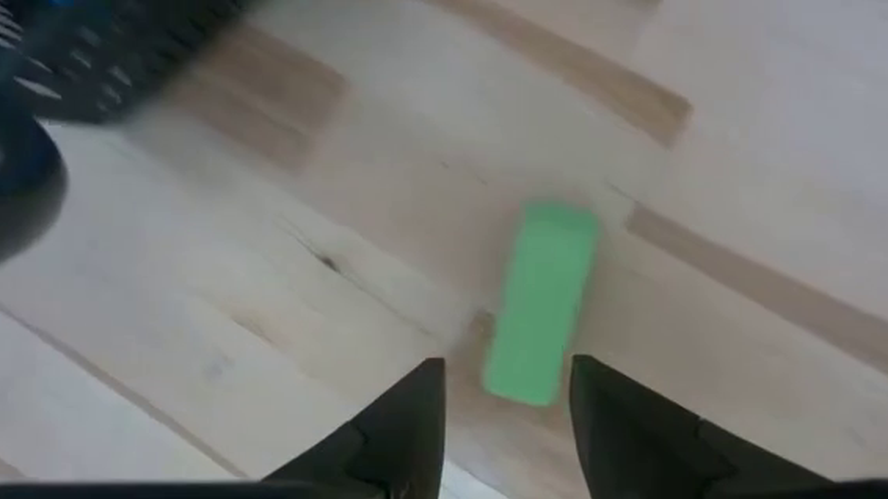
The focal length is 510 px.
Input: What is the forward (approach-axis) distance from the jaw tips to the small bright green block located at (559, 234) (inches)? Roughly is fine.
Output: Approx. 2 inches.
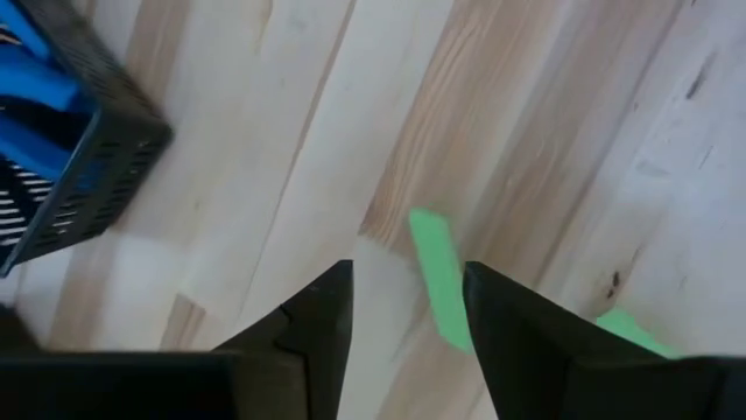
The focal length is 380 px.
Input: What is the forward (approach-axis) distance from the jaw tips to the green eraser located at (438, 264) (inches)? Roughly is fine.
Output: Approx. 2 inches.
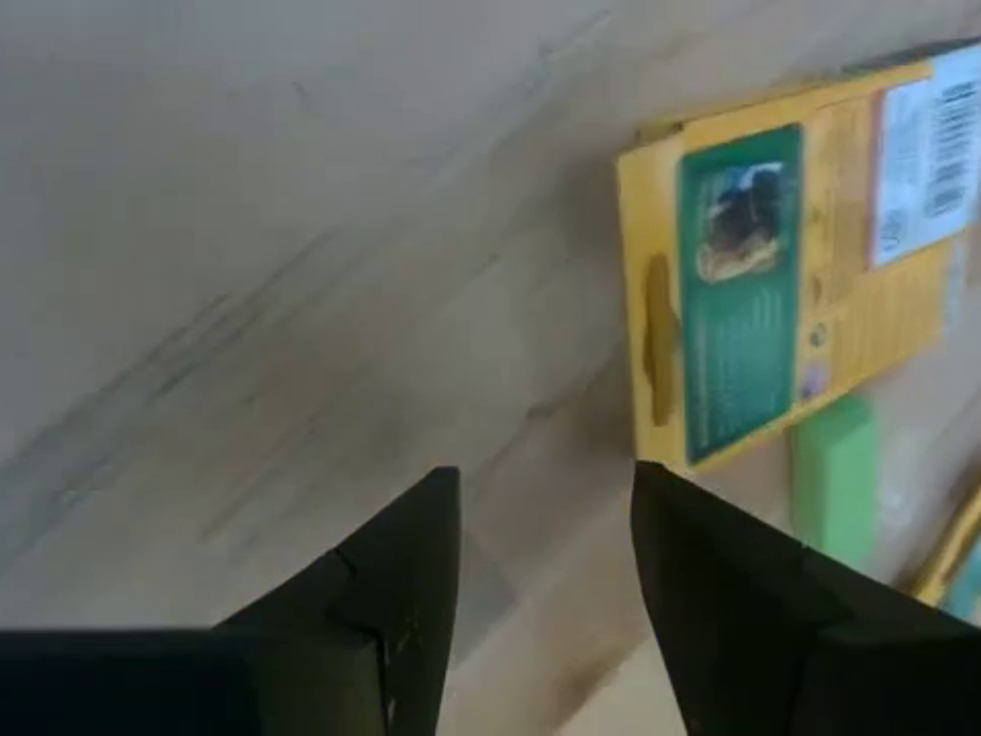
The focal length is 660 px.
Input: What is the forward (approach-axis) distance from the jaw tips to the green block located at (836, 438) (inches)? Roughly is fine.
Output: Approx. 2 inches.
